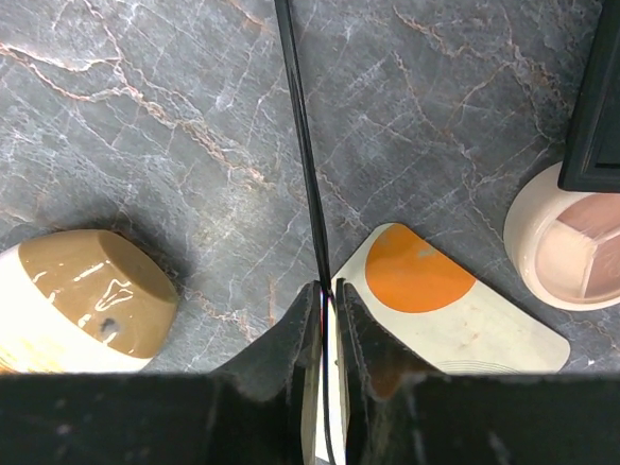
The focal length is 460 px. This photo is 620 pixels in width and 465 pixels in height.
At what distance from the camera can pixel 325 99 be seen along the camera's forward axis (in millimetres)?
137

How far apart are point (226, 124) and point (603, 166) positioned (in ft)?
0.355

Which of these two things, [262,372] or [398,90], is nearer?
[262,372]

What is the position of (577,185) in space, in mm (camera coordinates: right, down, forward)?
(74, -13, 123)

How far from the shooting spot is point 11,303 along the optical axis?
5.79 inches

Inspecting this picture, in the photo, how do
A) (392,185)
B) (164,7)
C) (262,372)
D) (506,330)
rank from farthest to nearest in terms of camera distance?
(506,330), (392,185), (164,7), (262,372)

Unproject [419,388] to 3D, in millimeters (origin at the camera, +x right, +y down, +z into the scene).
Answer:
(9, 13, 37)

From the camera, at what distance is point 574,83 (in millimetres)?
132

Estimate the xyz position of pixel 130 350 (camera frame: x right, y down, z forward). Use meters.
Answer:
(-0.060, 0.040, 0.157)

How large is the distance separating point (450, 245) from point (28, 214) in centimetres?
14.5

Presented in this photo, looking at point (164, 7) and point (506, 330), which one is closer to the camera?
point (164, 7)

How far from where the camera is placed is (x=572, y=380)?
3.2 centimetres

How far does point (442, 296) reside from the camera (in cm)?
16.6

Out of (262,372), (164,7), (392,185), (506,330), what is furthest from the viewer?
(506,330)

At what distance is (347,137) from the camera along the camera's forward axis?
0.466ft

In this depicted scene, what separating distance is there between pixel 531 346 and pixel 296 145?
0.120 metres

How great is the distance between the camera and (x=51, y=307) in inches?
5.74

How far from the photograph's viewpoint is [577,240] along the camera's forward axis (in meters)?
0.138

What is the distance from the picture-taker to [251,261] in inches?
6.46

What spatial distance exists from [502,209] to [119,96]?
126 millimetres

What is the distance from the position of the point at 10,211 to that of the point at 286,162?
3.76 inches

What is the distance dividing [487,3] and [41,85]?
130 mm

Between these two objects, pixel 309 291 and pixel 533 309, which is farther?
pixel 533 309
